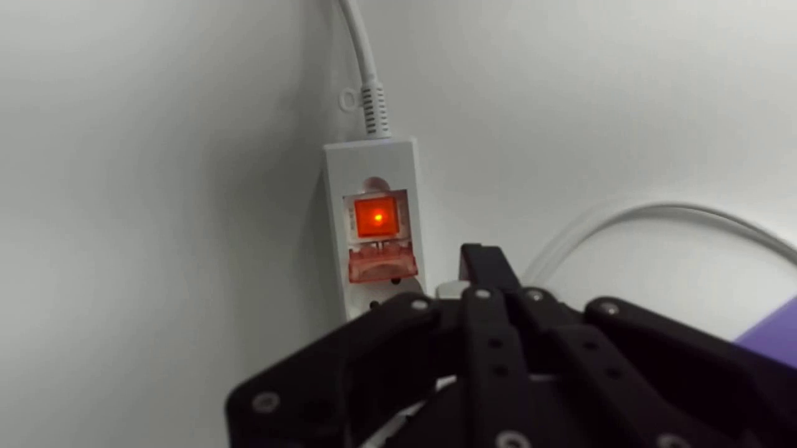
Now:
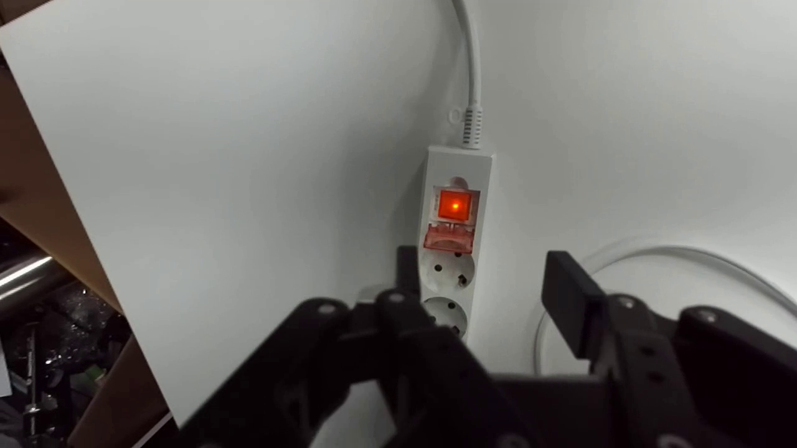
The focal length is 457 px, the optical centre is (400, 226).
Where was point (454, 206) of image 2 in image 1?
[377, 218]
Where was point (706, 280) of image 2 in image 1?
[689, 237]
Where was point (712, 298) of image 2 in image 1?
[701, 256]
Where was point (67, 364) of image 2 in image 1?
out of view
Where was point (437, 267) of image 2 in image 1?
[373, 305]
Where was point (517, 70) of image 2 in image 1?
[414, 28]
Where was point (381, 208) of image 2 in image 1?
[281, 245]
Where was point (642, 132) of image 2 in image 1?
[579, 78]
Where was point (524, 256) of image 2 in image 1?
hidden
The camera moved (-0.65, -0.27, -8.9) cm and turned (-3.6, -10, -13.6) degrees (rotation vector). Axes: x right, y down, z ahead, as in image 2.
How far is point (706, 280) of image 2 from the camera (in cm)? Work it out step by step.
In image 1: (689, 237)
Lens distortion: small
Without the rotation = (689, 237) rotated by (3.6, 10, 13.6) degrees = (804, 295)
Shift in x = 804 - 706 = 98 px
Pixels from centre = 804 - 400 = 404 px
Depth = (focal length · move right - pixels from centre · move ahead) / shift = (457 · (-0.65) - 404 · (-8.9)) / 98 = (-297.05 - (-3595.6)) / 98 = 3298.55 / 98 = 33.7 cm
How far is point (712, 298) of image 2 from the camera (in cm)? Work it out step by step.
In image 1: (701, 256)
Lens distortion: small
Without the rotation = (701, 256) rotated by (3.6, 10, 13.6) degrees = (813, 319)
Shift in x = 813 - 712 = 101 px
Pixels from centre = 813 - 400 = 413 px
Depth = (focal length · move right - pixels from centre · move ahead) / shift = (457 · (-0.65) - 413 · (-8.9)) / 101 = (-297.05 - (-3675.7)) / 101 = 3378.65 / 101 = 33.5 cm
